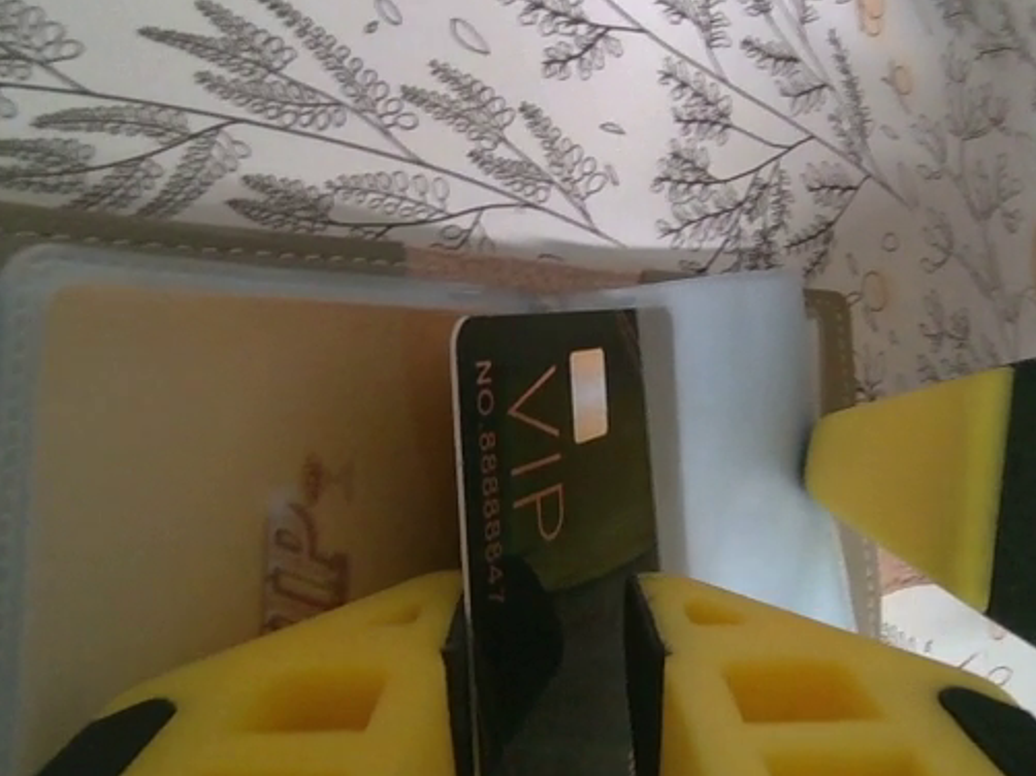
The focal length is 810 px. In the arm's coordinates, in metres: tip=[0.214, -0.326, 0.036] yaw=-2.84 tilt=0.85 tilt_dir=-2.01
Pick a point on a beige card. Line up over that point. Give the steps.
Beige card: at (203, 438)
Spot straight below the gripper: (555, 609)
Gap right in the picture ~ -0.037 m
Gap up in the picture ~ 0.021 m
Picture right, in the arm's axes = (cos(yaw), sin(yaw)) = (cos(-2.84), sin(-2.84)) = (-0.955, -0.297)
Picture up, in the arm's axes = (-sin(yaw), cos(yaw)) = (0.297, -0.955)
Move = gap right * picture right + gap up * picture up = -0.037 * (-0.955, -0.297) + 0.021 * (0.297, -0.955) = (0.042, -0.009) m
New position = tip + move = (0.214, -0.326) + (0.042, -0.009) = (0.256, -0.335) m
Length of the move = sqrt(0.042**2 + (-0.009)**2) = 0.043 m
Already lined up (within 0.02 m)? 0.043 >= 0.02, so no
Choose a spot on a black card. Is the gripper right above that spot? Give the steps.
Black card: at (564, 438)
Spot straight below the gripper: (555, 609)
Gap right in the picture ~ 0.001 m
Gap up in the picture ~ 0.020 m
Picture right, in the arm's axes = (cos(yaw), sin(yaw)) = (cos(-2.84), sin(-2.84)) = (-0.955, -0.297)
Picture up, in the arm's axes = (-sin(yaw), cos(yaw)) = (0.297, -0.955)
Move = gap right * picture right + gap up * picture up = 0.001 * (-0.955, -0.297) + 0.020 * (0.297, -0.955) = (0.005, -0.019) m
New position = tip + move = (0.214, -0.326) + (0.005, -0.019) = (0.219, -0.345) m
Length of the move = sqrt(0.005**2 + (-0.019)**2) = 0.01965 m
Lined up (within 0.02 m)? 0.01965 < 0.02, so yes
